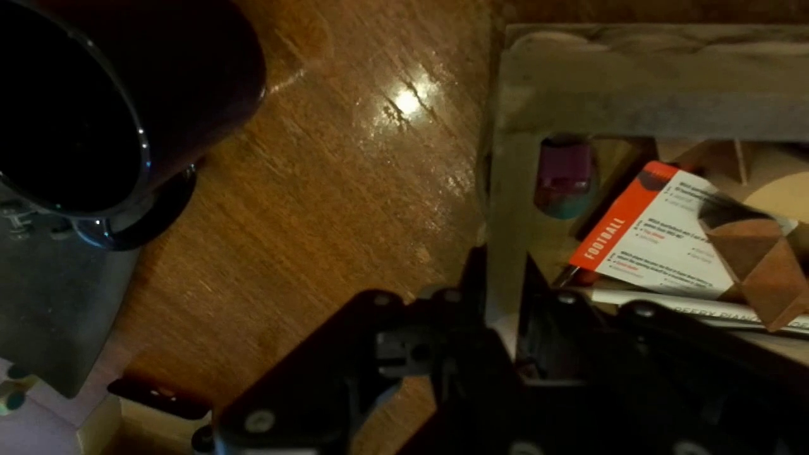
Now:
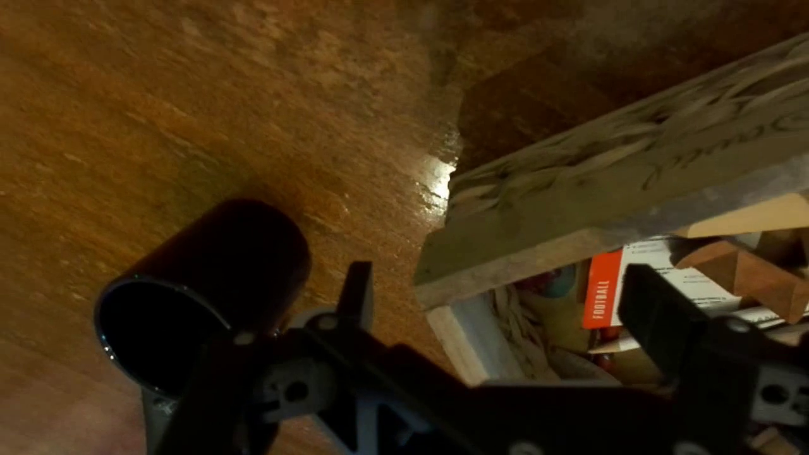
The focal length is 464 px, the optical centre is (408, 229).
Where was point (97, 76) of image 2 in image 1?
out of view
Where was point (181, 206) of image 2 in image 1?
out of view
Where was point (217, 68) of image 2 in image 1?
out of view
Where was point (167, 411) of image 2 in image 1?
[15, 222]
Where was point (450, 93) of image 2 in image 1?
out of view
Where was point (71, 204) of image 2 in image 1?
out of view
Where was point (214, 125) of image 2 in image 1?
out of view
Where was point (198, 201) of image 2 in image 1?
out of view
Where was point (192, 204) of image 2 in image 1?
out of view
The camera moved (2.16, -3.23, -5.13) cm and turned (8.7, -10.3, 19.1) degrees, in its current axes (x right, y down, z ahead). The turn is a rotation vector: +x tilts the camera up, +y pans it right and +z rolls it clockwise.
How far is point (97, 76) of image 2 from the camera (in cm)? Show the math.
Match in image 1: out of view, so can't triangulate
Depth ≈ 28.0 cm
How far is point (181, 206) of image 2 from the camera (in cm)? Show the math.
Match in image 1: out of view, so can't triangulate
Depth ≈ 31.2 cm
